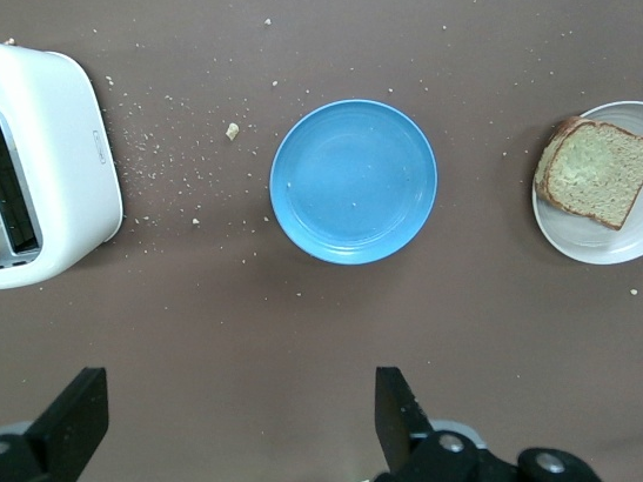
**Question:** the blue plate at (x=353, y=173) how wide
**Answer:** 7.7 in

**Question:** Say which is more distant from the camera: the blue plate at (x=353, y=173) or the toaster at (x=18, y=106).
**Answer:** the blue plate

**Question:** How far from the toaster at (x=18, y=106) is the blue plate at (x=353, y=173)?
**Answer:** 14.2 in

